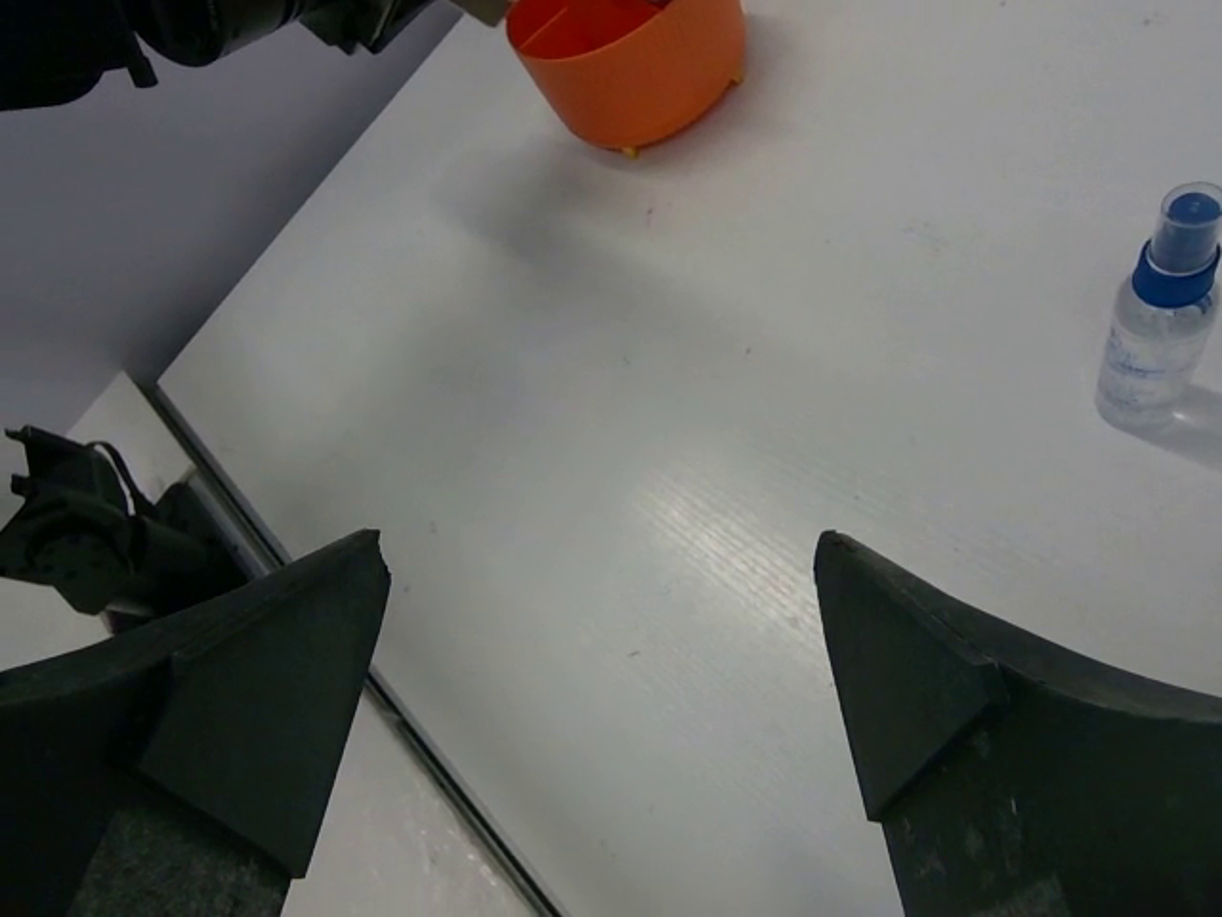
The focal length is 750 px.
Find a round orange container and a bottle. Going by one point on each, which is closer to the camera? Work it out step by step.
Round orange container: pixel (631, 71), depth ≈ 45.5 cm
Bottle: pixel (1165, 314), depth ≈ 25.4 cm
Comparison: 25.4 < 45.5
Closer: bottle
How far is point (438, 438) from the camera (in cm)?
50.2
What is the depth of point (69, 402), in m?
0.69
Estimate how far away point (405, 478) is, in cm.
50.0
